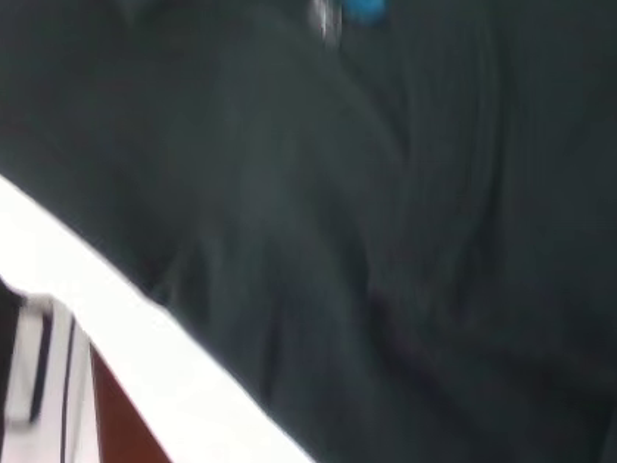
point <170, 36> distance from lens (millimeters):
410
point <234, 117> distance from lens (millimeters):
370
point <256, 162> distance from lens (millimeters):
353
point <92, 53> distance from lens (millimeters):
449
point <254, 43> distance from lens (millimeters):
372
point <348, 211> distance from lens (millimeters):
322
